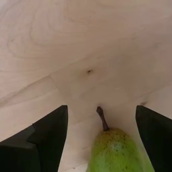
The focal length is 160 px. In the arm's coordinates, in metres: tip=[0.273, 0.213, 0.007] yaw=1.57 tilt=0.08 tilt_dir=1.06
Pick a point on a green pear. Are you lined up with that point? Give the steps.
Green pear: pixel (114, 150)
Spot straight below the gripper: (99, 108)
Offset right in the image ≈ 0.007 m
Offset up in the image ≈ -0.021 m
Image right, in the arm's axes = (cos(yaw), sin(yaw)) = (cos(1.57), sin(1.57)) = (0.001, 1.000)
Image up, in the arm's axes = (-sin(yaw), cos(yaw)) = (-1.000, 0.001)
Move = offset right * image right + offset up * image up = 0.007 * (0.001, 1.000) + (-0.021) * (-1.000, 0.001) = (0.021, 0.007) m
Goal = tip + move = (0.273, 0.213) + (0.021, 0.007) = (0.294, 0.220) m
Length of the move = sqrt(0.021^2 + 0.007^2) = 0.022 m
Lined up (within 0.02 m)? 0.022 >= 0.02, so no
